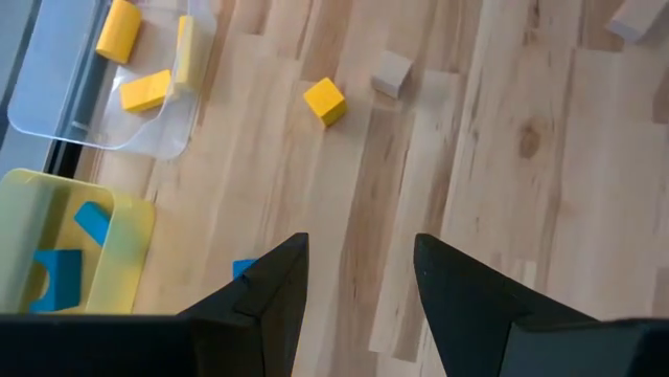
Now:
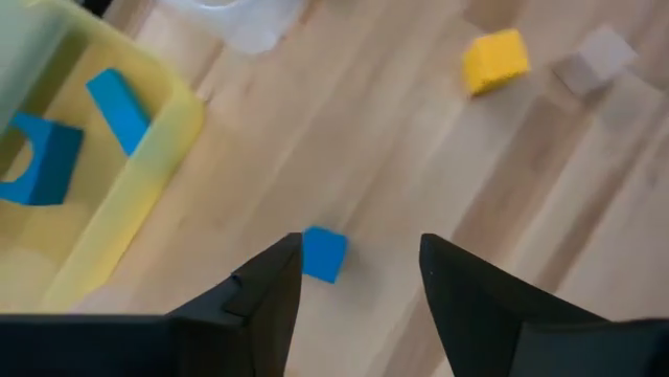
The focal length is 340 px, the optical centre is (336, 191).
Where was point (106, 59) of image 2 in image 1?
[82, 198]
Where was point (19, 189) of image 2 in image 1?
[47, 301]
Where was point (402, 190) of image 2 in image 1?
[300, 210]
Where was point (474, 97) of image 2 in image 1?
[328, 128]
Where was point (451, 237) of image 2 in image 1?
[346, 231]
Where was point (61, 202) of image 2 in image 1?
[77, 304]
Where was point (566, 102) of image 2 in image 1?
[392, 105]
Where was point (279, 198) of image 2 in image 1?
[220, 248]
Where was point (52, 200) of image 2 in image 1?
[71, 304]
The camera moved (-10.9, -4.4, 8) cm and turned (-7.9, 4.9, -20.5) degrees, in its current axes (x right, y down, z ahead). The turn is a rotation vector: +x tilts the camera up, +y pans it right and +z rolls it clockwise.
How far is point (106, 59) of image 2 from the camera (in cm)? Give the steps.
Match in image 1: (82, 198)
Lens distortion: small
With the camera's turn undone = (82, 198) rotated by (7.9, -4.9, 20.5) degrees = (50, 46)
Disparity in x = 50 - 106 = -56 px
Pixels from centre = 50 - 336 = -286 px
Depth = (focal length * move right - pixels from centre * move ahead) / disparity = (340 * (-10.9) - (-286) * 8) / (-56) = (-3706 - (-2288)) / (-56) = -1418 / (-56) = 25.3 cm
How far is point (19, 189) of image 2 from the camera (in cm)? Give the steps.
Match in image 1: (47, 301)
Lens distortion: small
With the camera's turn undone = (47, 301) rotated by (7.9, -4.9, 20.5) degrees = (-16, 140)
Disparity in y = 140 - 189 = -49 px
Pixels from centre = 140 - 191 = -51 px
Depth = (focal length * move down - pixels from centre * move ahead) / disparity = (340 * (-4.4) - (-51) * 8) / (-49) = (-1496 - (-408)) / (-49) = -1088 / (-49) = 22.2 cm
